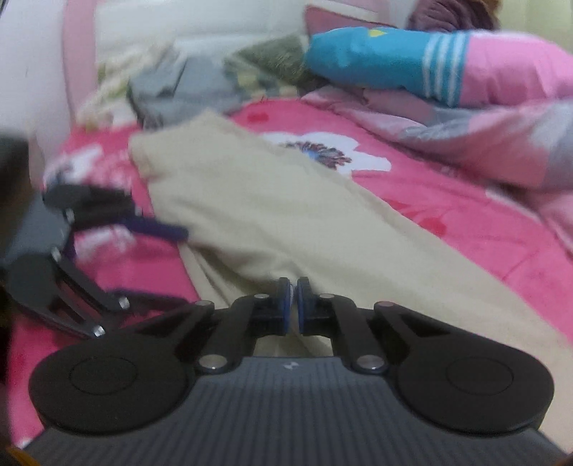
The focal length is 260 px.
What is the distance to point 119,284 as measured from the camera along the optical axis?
7.97 inches

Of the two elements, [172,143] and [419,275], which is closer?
[419,275]

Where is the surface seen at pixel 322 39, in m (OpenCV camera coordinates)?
(0.078, -0.457, 0.565)

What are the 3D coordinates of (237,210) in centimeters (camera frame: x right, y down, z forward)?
(-5.5, -0.9, 26.9)

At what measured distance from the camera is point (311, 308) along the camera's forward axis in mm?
99

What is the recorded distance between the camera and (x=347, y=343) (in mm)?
63

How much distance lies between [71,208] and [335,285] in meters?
0.226

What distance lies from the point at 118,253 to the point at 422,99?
21.40 inches

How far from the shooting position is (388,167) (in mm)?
405

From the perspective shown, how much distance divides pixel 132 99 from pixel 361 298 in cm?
66.8

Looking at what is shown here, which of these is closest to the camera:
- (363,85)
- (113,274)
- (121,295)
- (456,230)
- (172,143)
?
(121,295)

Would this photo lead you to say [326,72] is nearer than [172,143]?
No

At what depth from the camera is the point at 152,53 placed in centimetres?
58.5

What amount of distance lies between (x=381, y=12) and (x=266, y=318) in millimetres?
1536

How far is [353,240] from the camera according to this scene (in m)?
0.258

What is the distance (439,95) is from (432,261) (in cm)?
34.1

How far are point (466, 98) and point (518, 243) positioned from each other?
26.9 centimetres

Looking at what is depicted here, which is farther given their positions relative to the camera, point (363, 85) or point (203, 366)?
point (363, 85)

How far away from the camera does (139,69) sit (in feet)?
1.870

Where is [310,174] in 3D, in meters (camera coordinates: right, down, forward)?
(0.026, -0.061, 0.354)

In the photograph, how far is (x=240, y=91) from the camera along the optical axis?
0.671m

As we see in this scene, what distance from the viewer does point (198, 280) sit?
8.37 inches

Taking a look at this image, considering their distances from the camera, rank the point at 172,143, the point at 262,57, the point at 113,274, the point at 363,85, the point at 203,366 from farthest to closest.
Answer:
the point at 262,57
the point at 363,85
the point at 172,143
the point at 113,274
the point at 203,366
